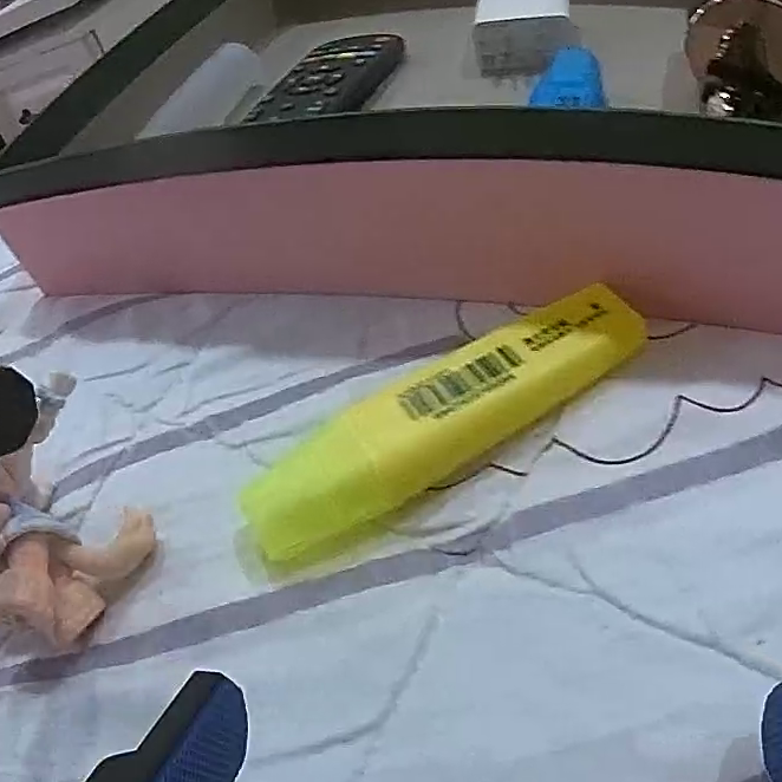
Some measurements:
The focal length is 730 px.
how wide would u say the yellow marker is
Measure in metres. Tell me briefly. Around 0.024 metres across.
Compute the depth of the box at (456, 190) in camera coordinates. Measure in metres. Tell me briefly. Roughly 0.163 metres.
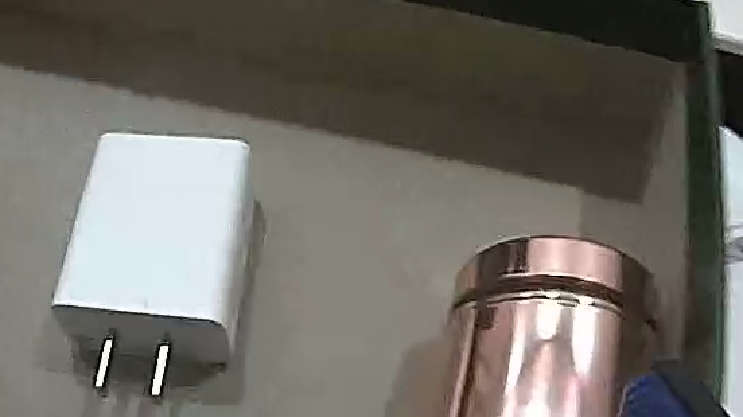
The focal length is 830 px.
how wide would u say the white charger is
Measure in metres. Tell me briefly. Around 0.041 metres across.
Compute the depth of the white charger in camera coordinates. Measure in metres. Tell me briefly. Roughly 0.181 metres.
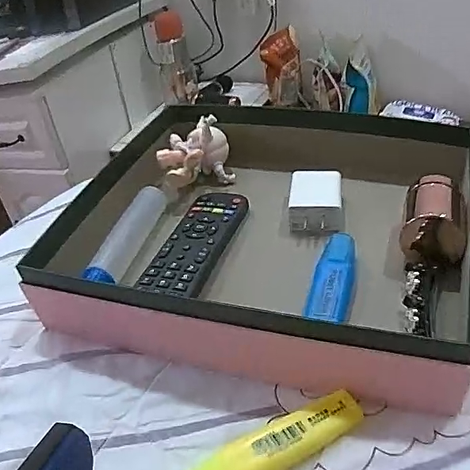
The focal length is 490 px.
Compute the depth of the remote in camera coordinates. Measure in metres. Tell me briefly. Roughly 0.322 metres.
